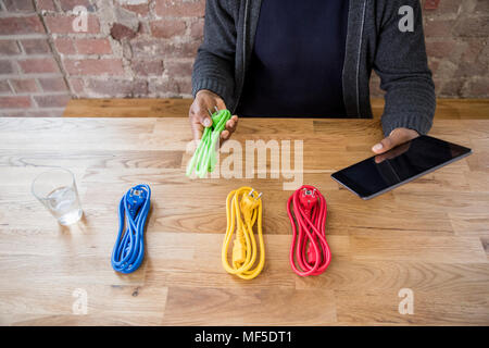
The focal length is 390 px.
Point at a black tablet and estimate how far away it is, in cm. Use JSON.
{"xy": [399, 165], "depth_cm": 70.1}
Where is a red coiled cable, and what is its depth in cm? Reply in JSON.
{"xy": [309, 232], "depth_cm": 63.9}
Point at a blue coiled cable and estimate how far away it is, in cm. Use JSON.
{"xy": [134, 230], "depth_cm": 64.8}
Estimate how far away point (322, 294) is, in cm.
58.4
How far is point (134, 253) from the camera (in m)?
0.61
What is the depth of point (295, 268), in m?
0.61
